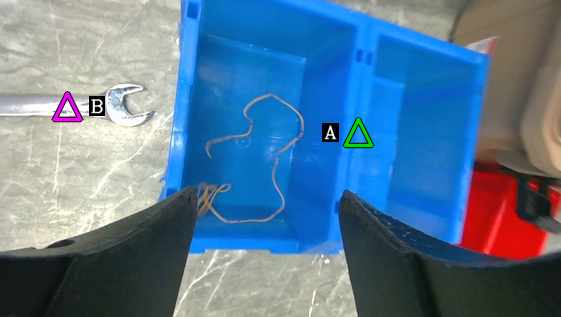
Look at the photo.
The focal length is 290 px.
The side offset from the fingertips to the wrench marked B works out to 200 mm left.
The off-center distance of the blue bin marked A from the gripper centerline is 75 mm right.
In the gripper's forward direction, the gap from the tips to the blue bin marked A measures 100 mm.
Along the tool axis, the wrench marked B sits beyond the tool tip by 129 mm.
